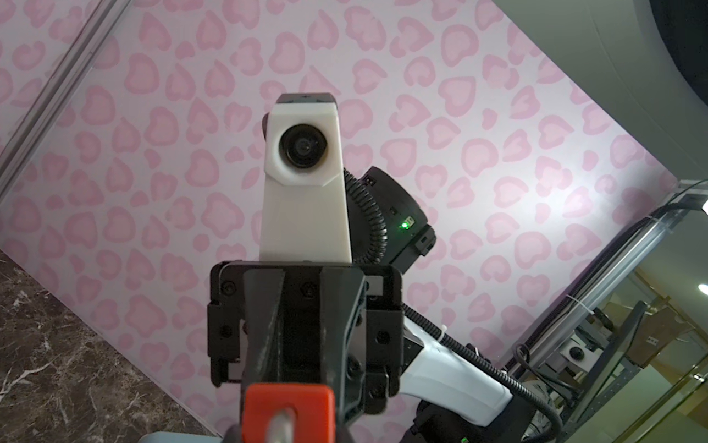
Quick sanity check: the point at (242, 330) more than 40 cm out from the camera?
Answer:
nope
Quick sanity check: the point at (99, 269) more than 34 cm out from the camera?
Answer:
yep
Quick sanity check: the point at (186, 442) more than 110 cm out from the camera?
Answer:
nope
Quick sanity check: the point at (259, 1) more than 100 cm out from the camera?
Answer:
nope
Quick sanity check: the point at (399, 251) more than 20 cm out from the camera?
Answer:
yep
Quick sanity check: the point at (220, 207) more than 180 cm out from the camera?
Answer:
nope
